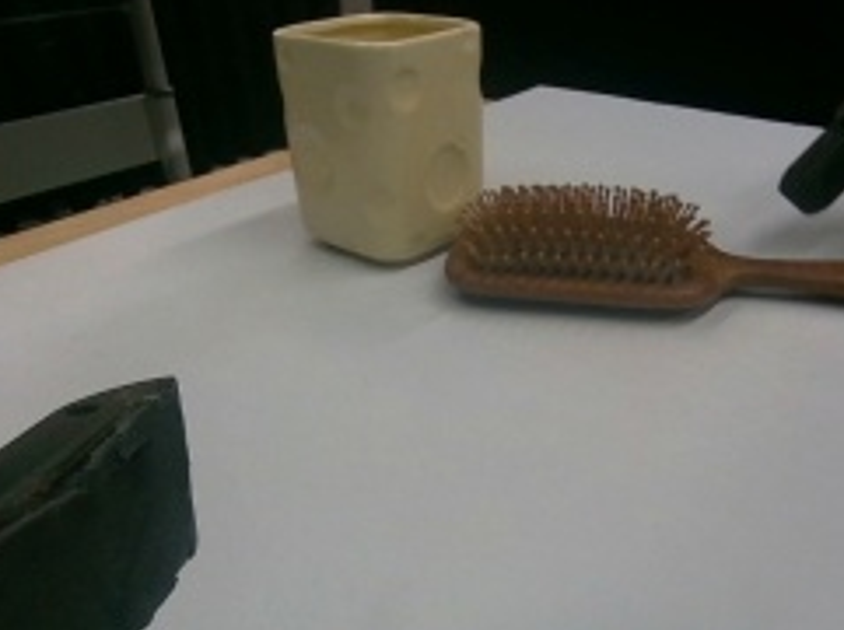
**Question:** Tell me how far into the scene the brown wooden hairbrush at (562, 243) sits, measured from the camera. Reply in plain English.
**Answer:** About 0.345 metres from the camera.

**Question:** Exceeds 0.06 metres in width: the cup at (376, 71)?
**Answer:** Yes

